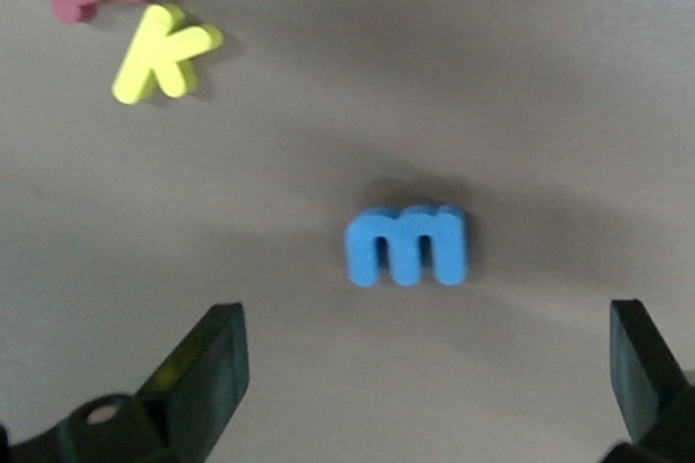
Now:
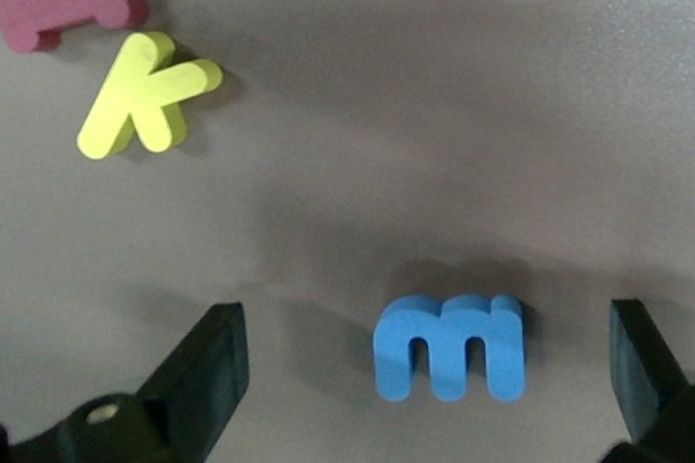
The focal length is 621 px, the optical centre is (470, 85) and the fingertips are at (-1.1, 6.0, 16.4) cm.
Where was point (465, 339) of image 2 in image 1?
[417, 237]
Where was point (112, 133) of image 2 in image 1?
[139, 83]
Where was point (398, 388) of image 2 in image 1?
[366, 276]
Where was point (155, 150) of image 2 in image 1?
[173, 96]
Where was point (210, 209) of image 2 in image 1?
[217, 142]
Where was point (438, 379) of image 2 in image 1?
[397, 268]
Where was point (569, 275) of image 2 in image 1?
[505, 191]
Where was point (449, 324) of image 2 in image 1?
[405, 226]
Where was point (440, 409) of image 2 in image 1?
[399, 292]
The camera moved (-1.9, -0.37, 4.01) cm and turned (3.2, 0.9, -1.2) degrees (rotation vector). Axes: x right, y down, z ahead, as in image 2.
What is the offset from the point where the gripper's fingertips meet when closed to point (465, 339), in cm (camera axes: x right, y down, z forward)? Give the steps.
In image 1: (417, 237)
Lens distortion: small
With the camera's turn undone = (417, 237) rotated by (-3.2, -0.9, 1.2) degrees = (403, 273)
Parallax in y = 273 - 339 = -66 px
Pixels from centre = 273 - 85 = 188 px
Depth = (focal length * move down - pixels from centre * move ahead) / parallax = (621 * (-0.37) - 188 * 4.01) / (-66) = (-229.77 - 753.88) / (-66) = -983.65 / (-66) = 14.9 cm
Right of the camera = (x - centre x) * depth / focal length = (465 - 470) * 14.9 / 621 = -0.1 cm
Down from the camera = (y - centre y) * depth / focal length = (339 - 85) * 14.9 / 621 = 6.1 cm
From the fingertips = (right, down, depth) - fingertips = (-0.1, 6.1, 14.9) - (-1.1, 6.0, 16.4) = (1.0, 0.1, -1.5) cm
Between the fingers? yes
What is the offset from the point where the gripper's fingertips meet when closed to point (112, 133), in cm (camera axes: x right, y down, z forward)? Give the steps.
In image 1: (139, 83)
Lens distortion: small
With the camera's turn undone = (139, 83) rotated by (-3.2, -0.9, 1.2) degrees = (126, 111)
Parallax in y = 111 - 133 = -22 px
Pixels from centre = 111 - 85 = 26 px
Depth = (focal length * move down - pixels from centre * move ahead) / parallax = (621 * (-0.37) - 26 * 4.01) / (-22) = (-229.77 - 104.26) / (-22) = -334.03 / (-22) = 15.2 cm
Right of the camera = (x - centre x) * depth / focal length = (112 - 470) * 15.2 / 621 = -8.8 cm
Down from the camera = (y - centre y) * depth / focal length = (133 - 85) * 15.2 / 621 = 1.2 cm
From the fingertips = (right, down, depth) - fingertips = (-8.8, 1.2, 15.2) - (-1.1, 6.0, 16.4) = (-7.7, -4.8, -1.2) cm
Between the fingers? no
